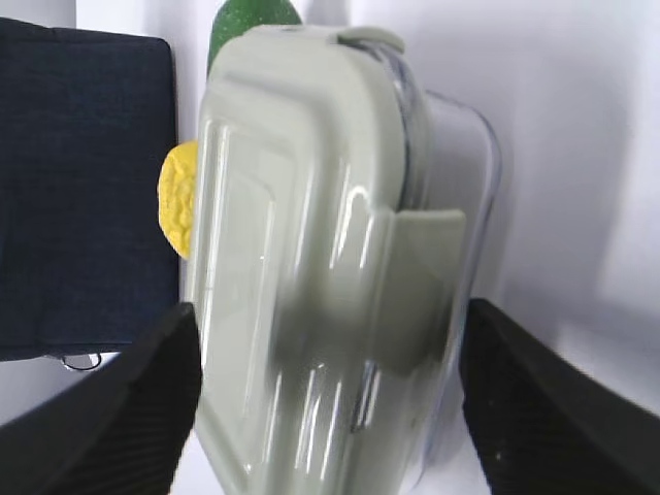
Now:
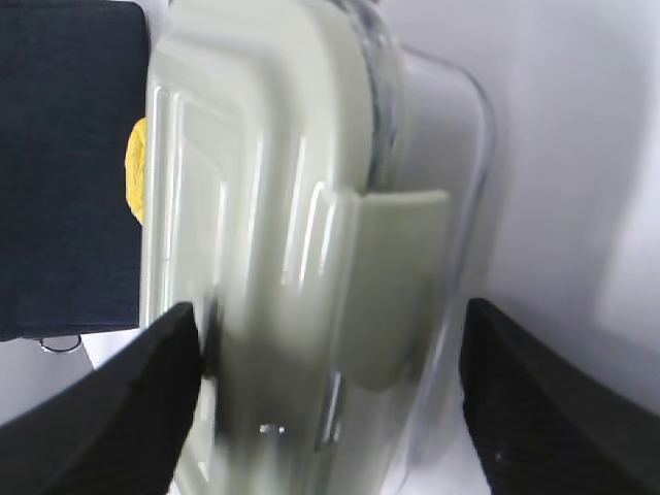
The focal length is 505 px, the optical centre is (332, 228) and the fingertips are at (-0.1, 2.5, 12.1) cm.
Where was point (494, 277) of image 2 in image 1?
[502, 285]
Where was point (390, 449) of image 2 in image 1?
[410, 442]
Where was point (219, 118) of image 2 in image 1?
[269, 146]
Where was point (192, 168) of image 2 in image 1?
[239, 191]
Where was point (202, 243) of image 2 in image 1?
[249, 255]
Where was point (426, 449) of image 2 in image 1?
[440, 449]
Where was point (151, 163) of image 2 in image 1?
[199, 188]
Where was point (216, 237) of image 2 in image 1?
[263, 249]
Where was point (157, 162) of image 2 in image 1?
[206, 187]
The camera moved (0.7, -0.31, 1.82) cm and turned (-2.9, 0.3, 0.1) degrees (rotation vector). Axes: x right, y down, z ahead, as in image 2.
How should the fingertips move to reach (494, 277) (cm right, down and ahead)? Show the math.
Match in image 1: (502, 285)
Lens distortion: small
Without the rotation = (502, 285) rotated by (2.9, -0.3, -0.1) degrees = (498, 259)
Shift in y = 259 - 277 = -18 px
Pixels from centre = 259 - 228 = 31 px
Depth = (focal length * move down - pixels from centre * move ahead) / shift = (505 * (-0.31) - 31 * 1.82) / (-18) = (-156.55 - 56.42) / (-18) = -212.97 / (-18) = 11.8 cm
Right of the camera = (x - centre x) * depth / focal length = (494 - 332) * 11.8 / 505 = 3.8 cm
Down from the camera = (y - centre y) * depth / focal length = (277 - 228) * 11.8 / 505 = 1.1 cm
Offset = (right, down, depth) - fingertips = (3.8, 1.1, 11.8) - (-0.1, 2.5, 12.1) = (3.9, -1.4, -0.3) cm
Between the fingers? maybe
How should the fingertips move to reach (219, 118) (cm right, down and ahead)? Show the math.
Match in image 1: (269, 146)
Lens distortion: small
Without the rotation = (269, 146) rotated by (2.9, -0.3, -0.1) degrees = (266, 120)
Shift in x = 266 - 219 = 47 px
Pixels from centre = 266 - 332 = -66 px
Depth = (focal length * move right - pixels from centre * move ahead) / shift = (505 * 0.7 - (-66) * 1.82) / 47 = (353.5 - (-120.12)) / 47 = 473.62 / 47 = 10.1 cm
Right of the camera = (x - centre x) * depth / focal length = (219 - 332) * 10.1 / 505 = -2.3 cm
Down from the camera = (y - centre y) * depth / focal length = (118 - 228) * 10.1 / 505 = -2.2 cm
Offset = (right, down, depth) - fingertips = (-2.3, -2.2, 10.1) - (-0.1, 2.5, 12.1) = (-2.2, -4.7, -2.0) cm
Between the fingers? no
